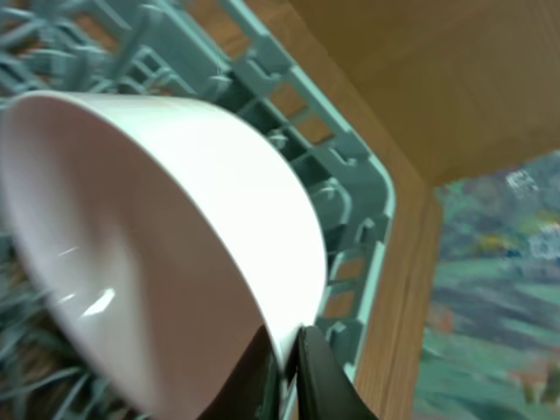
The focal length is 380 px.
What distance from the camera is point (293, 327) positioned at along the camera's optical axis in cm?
8.6

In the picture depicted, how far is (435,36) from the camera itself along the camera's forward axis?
0.437 m

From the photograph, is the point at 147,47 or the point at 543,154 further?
the point at 543,154

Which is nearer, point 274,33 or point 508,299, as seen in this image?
point 274,33

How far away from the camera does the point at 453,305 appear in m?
0.789

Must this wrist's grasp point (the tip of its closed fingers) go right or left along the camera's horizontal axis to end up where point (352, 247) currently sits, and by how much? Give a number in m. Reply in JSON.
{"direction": "right", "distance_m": 0.055}

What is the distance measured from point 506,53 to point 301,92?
0.299 metres

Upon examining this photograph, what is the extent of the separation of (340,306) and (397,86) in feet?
1.139

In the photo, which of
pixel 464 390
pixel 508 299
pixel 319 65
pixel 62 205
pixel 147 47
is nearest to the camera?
pixel 62 205

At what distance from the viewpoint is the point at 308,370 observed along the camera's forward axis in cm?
6.9

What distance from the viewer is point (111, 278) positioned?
0.150m

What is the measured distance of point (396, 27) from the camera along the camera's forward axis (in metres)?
0.447

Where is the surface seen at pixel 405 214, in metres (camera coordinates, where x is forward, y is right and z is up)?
(0.527, 0.176, -0.006)

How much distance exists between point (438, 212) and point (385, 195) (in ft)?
1.087

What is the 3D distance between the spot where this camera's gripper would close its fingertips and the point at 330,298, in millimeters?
191

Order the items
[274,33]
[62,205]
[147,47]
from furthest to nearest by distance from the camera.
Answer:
[274,33] → [147,47] → [62,205]

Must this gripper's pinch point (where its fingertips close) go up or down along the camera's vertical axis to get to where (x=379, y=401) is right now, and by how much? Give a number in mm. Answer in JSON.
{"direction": "down", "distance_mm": 160}

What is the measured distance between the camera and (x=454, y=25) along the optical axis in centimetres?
42.1

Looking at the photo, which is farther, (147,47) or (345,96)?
(345,96)

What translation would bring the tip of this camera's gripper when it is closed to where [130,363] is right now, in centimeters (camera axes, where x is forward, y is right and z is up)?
(4.7, -5.7, -2.3)

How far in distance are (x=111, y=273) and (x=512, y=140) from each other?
52.4 cm

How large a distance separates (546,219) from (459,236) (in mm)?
132

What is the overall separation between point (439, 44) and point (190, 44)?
1.024 ft

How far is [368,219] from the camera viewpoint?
0.311 meters

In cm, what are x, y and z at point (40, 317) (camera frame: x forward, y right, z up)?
(20.7, -13.0, -5.9)

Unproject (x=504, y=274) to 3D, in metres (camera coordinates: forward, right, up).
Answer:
(0.672, 0.406, -0.117)

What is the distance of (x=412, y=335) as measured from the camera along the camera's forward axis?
453 mm
